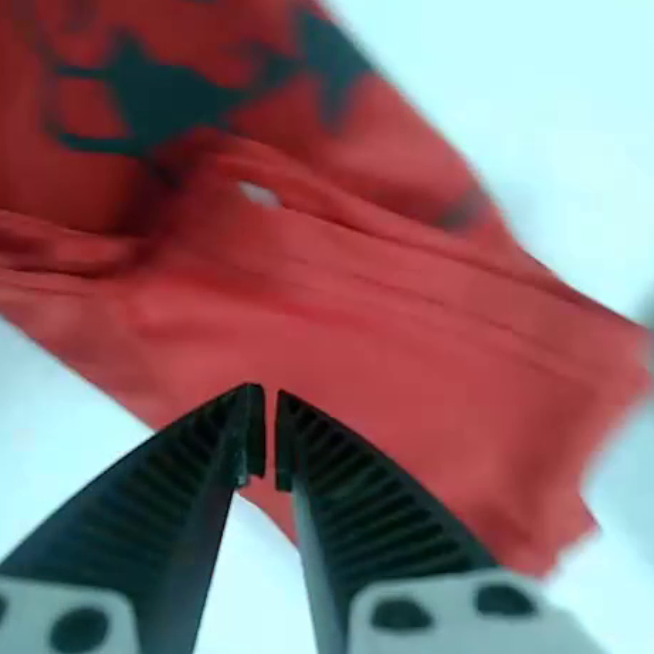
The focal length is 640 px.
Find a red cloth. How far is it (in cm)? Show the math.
Location: (50, 138)
Edge pixels: (118, 399), (346, 41)
Apparent span = sqrt((346 - 118)^2 + (399 - 41)^2) = 424 px
True span ≈ 10.8 cm
Depth = focal length * true span / apparent span = 640 * 10.8 / 424 = 16.3 cm
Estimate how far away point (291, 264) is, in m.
0.165
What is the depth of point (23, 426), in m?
0.168
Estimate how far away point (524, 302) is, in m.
0.178
